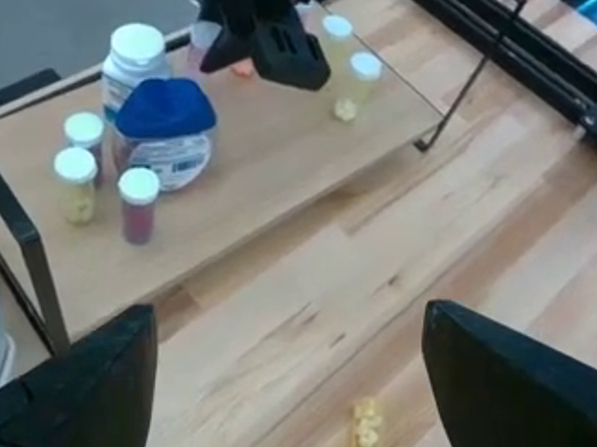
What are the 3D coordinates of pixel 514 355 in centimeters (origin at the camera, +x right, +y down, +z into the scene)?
(2.9, 1.8, 8.4)

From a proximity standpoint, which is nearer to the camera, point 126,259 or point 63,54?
point 126,259

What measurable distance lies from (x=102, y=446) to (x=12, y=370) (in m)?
0.380

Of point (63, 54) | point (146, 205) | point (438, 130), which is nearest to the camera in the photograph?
point (146, 205)

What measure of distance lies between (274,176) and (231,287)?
0.322 ft

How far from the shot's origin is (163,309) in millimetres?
459

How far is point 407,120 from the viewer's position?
0.572 m

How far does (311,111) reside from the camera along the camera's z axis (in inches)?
21.66

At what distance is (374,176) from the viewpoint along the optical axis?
58.7 cm

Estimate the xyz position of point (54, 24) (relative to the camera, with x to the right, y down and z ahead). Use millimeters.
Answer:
(-749, -610, 1764)

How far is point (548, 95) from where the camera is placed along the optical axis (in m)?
0.709

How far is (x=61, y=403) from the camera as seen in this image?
6.5cm

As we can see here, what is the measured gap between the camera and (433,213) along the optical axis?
0.579 metres

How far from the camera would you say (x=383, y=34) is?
71.4 cm

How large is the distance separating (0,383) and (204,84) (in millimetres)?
304

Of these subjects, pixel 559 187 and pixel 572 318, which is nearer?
pixel 572 318

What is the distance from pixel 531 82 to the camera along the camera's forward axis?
0.716m

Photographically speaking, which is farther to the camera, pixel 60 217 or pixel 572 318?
pixel 572 318

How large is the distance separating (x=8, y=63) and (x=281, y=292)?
1503 millimetres

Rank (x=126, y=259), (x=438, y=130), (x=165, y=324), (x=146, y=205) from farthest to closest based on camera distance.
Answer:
(x=438, y=130), (x=165, y=324), (x=126, y=259), (x=146, y=205)

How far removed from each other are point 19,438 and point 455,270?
51.9 cm

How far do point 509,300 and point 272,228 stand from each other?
0.217 metres

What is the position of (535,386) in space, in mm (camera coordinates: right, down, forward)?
(28, 20, 75)
